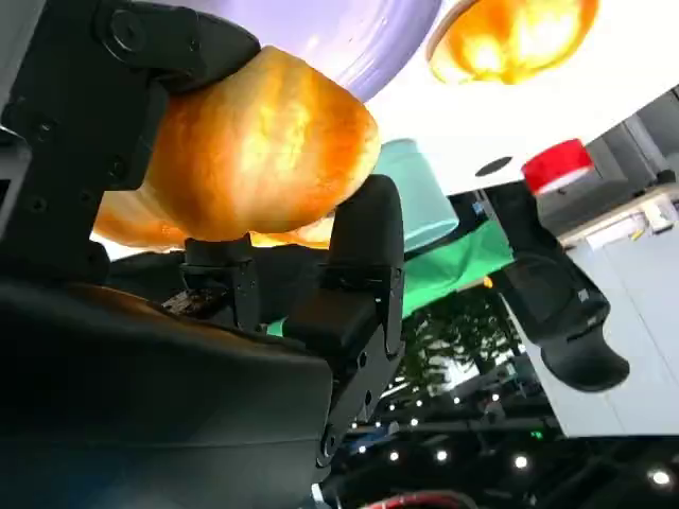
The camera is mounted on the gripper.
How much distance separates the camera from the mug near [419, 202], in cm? 38.7cm.
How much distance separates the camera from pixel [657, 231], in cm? 180.2cm.
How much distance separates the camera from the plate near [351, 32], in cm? 22.7cm.
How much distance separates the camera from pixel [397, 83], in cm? 31.5cm.
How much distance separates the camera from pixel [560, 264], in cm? 136.6cm.
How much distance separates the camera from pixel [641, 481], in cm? 240.3cm.
